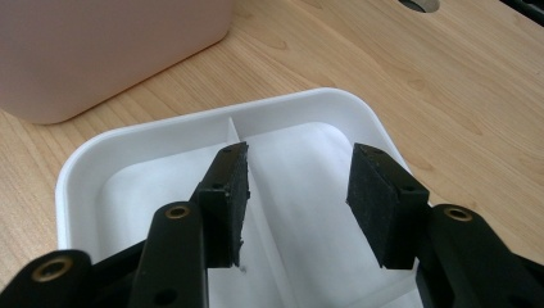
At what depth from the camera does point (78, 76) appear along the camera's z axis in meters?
0.142

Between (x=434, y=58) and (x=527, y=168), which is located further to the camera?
(x=434, y=58)

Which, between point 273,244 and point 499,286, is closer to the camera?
point 499,286

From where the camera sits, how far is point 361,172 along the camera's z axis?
9.4 centimetres

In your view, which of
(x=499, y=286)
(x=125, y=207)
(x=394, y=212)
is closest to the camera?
(x=499, y=286)

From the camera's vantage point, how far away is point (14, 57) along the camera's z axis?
0.381 feet

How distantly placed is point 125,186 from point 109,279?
0.093 metres

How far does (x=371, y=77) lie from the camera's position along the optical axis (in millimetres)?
213

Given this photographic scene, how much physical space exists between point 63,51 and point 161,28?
0.051 m

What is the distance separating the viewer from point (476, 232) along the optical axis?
6.1 cm

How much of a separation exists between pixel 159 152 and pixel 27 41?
7.1 centimetres

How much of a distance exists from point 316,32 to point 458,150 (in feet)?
0.455

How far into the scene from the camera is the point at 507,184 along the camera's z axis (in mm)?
186

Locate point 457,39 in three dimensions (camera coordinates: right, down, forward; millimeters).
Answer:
(171, -105, 254)

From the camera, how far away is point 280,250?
14.3 cm

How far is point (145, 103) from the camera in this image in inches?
6.72

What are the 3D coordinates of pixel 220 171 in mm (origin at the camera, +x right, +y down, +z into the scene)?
(-15, 5, 83)

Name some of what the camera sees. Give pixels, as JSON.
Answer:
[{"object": "low rib", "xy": [253, 186]}]
